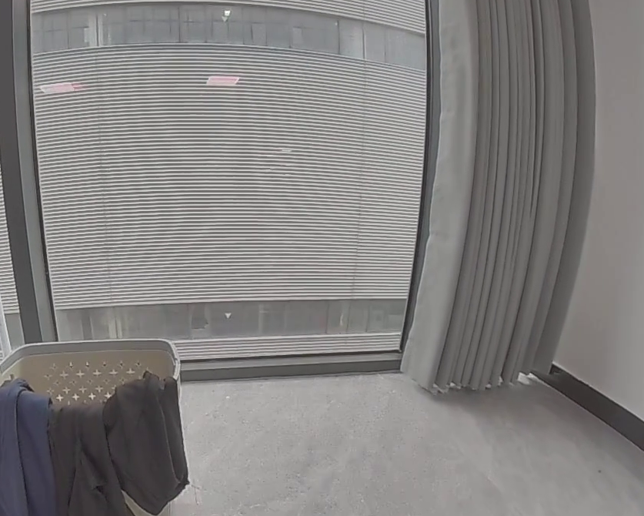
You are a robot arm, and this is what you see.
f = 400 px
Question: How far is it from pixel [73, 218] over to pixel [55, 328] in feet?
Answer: 1.3

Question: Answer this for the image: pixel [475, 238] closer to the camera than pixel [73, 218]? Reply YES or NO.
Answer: NO

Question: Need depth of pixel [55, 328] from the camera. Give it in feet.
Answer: 4.0

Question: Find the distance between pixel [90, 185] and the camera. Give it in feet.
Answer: 4.0

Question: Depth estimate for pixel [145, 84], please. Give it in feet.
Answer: 4.1

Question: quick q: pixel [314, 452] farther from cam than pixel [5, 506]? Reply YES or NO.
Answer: YES

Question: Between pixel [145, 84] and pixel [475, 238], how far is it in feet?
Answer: 3.9

